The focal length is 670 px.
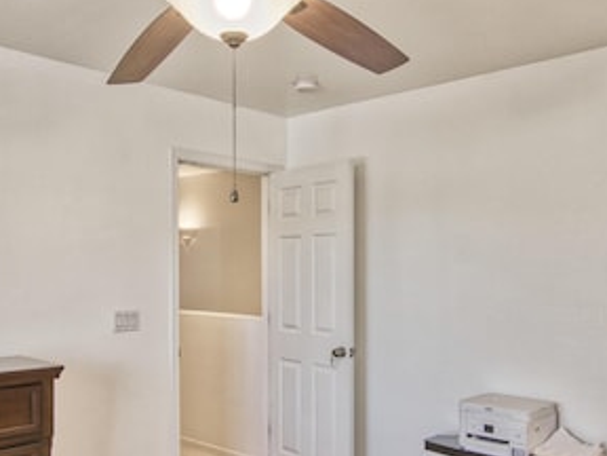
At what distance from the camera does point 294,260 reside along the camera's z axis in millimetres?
4255

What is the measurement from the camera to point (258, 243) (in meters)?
5.25

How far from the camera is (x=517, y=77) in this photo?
3.45 m

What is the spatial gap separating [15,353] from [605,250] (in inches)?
112

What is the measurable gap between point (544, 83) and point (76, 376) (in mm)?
2783

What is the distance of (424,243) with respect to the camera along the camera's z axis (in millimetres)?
3791

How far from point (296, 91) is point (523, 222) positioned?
58.0 inches

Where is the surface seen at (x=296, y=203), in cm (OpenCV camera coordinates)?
(-4, -15, 426)

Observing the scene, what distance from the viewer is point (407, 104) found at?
3.92m

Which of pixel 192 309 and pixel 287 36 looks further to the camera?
pixel 192 309

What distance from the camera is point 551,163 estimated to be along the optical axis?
3.31 meters

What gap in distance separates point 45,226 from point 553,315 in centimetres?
254

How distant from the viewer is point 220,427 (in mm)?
5092

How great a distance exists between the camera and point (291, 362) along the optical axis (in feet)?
13.9

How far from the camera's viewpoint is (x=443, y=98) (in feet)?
12.3

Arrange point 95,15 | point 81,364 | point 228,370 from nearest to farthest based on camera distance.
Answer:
point 95,15, point 81,364, point 228,370

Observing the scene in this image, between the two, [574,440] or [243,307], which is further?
[243,307]

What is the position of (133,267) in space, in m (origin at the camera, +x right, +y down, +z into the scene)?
(-0.92, 0.22, 3.63)

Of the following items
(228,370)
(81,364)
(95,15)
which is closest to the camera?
(95,15)

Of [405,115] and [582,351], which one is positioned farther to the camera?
[405,115]

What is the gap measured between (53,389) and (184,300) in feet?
9.39

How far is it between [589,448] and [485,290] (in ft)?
3.06

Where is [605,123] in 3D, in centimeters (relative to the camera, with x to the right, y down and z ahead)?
(142, -48, 312)
